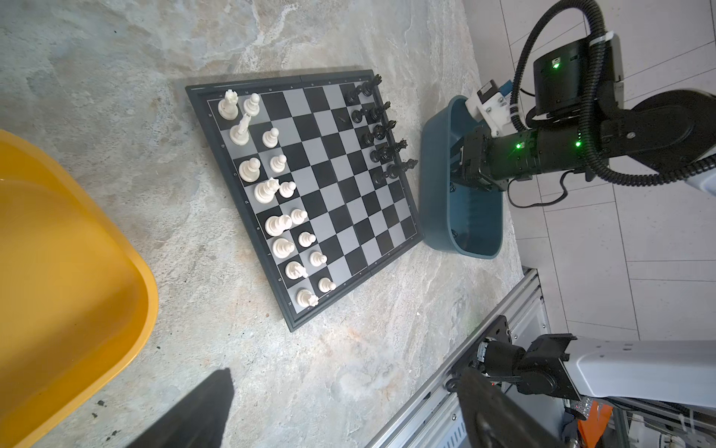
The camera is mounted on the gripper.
Prompt: Next: point x=257, y=16 or point x=367, y=24, which is closer to the camera?
Response: Point x=257, y=16 sits closer.

Prompt: Which is further into the scene, point x=396, y=55 or point x=596, y=267?
Response: The farther one is point x=596, y=267.

Prompt: Work out whether point x=549, y=342 or point x=549, y=92 is the more distant one.
Response: Farther: point x=549, y=342

